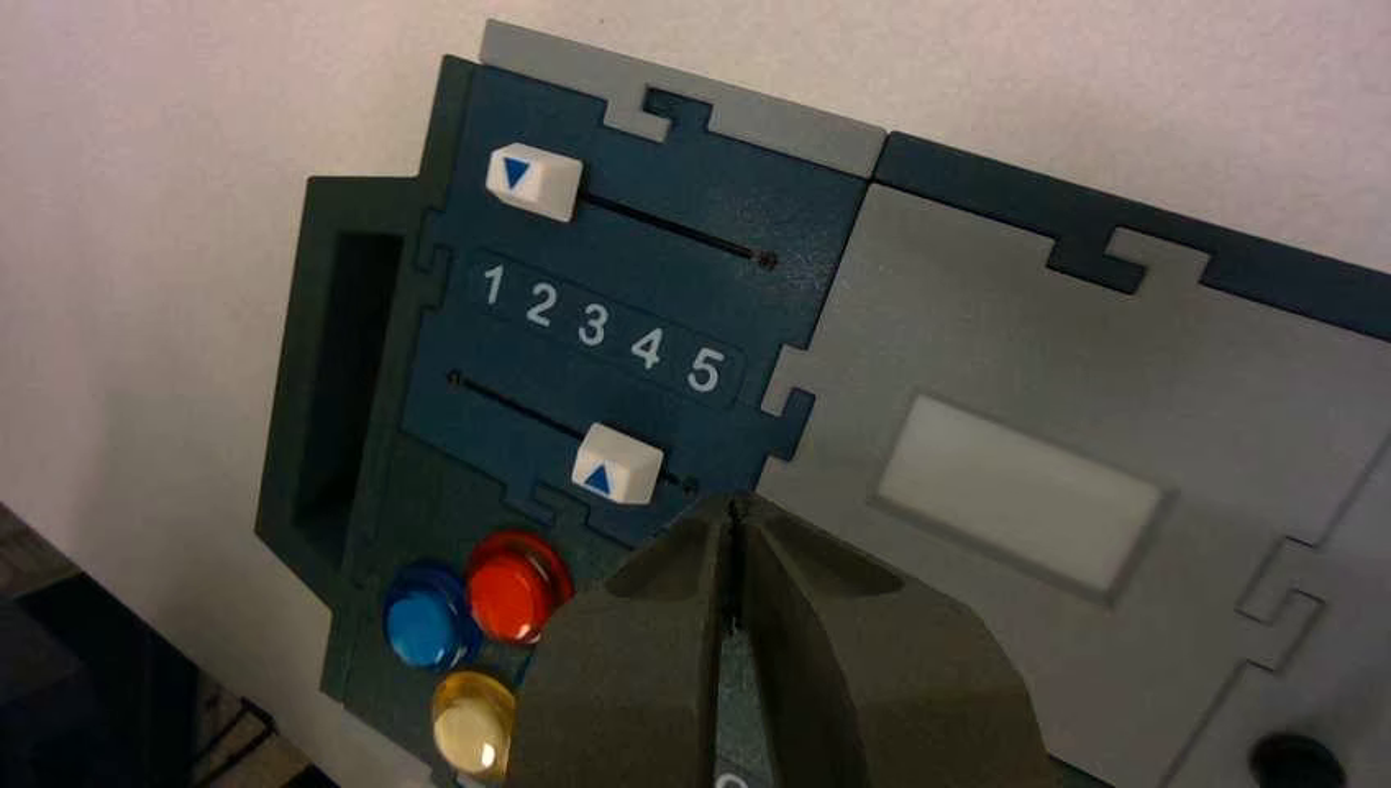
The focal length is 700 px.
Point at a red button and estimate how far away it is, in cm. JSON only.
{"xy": [519, 575], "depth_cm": 17.7}
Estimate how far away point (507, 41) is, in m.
0.164
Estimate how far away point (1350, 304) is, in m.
0.118
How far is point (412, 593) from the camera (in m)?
0.193
